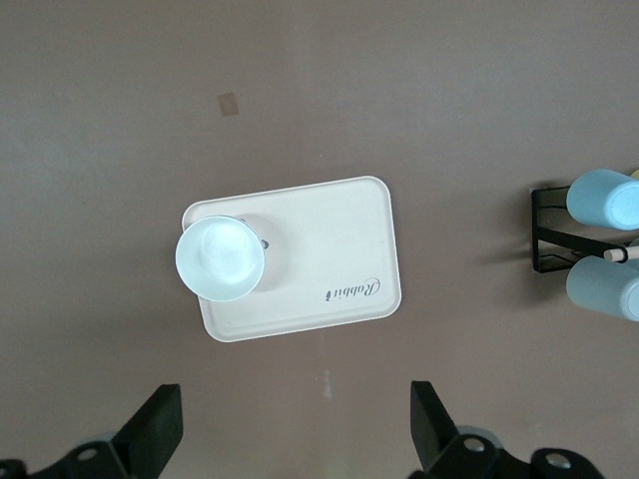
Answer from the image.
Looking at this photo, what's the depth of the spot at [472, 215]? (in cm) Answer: roughly 59.2cm
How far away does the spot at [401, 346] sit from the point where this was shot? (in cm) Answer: roughly 62.6cm
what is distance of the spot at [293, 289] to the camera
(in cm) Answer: roughly 59.6cm
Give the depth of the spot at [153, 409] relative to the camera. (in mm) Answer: roughly 127mm
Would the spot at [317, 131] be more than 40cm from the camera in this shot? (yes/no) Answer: yes
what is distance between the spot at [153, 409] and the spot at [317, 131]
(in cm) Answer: roughly 48.4cm
